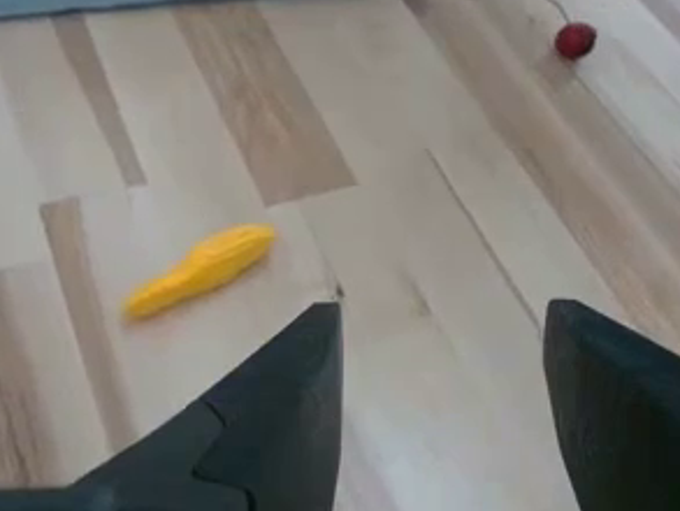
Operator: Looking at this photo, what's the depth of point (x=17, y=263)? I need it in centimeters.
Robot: About 28.6 centimeters
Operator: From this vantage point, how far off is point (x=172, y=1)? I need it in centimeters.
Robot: About 38.8 centimeters
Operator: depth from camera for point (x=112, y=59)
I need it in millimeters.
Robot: About 355 millimeters
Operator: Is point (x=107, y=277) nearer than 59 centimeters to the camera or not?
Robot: Yes
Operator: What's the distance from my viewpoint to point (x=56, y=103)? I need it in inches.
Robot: About 13.1 inches
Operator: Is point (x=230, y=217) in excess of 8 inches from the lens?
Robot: Yes
